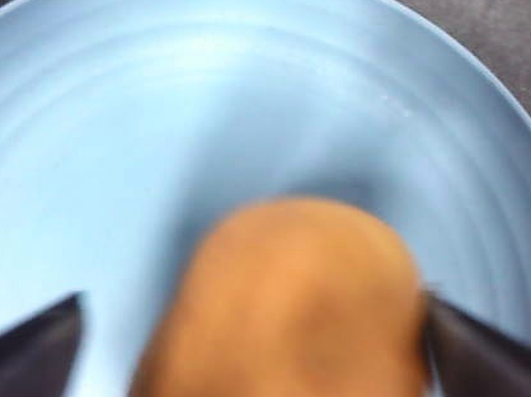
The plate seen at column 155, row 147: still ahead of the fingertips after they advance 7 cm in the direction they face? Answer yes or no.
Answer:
no
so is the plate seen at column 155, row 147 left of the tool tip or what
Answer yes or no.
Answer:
yes
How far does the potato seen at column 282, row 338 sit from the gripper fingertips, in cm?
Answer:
2.7 cm
